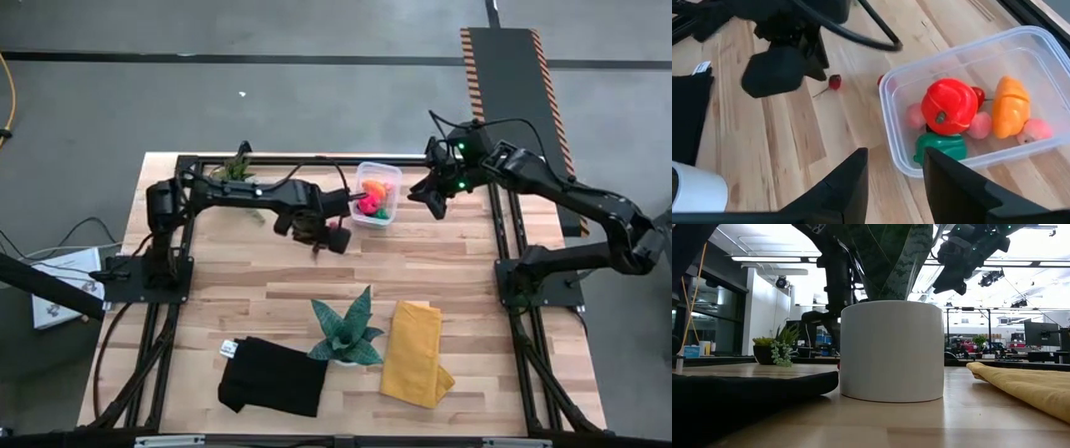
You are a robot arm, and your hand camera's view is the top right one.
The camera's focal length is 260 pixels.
(1) farther from camera: the surface at [1053, 85] or the surface at [933, 33]? Answer in JSON.
Solution: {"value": "surface at [933, 33]"}
(2) Of the surface at [1038, 201] and the surface at [908, 54], which one is farther from the camera? Answer in JSON.
Solution: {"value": "surface at [908, 54]"}
(3) Let me know the depth of the surface at [785, 150]. Use cm. Answer in JSON.
Solution: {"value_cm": 39.0}
(4) How far does the surface at [818, 64] lie from the point of view of this shot? Use cm. Answer in JSON.
Solution: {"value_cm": 26.1}
(5) camera to the surface at [702, 117] distance pls
Use cm. Answer in JSON.
Solution: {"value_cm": 47.7}
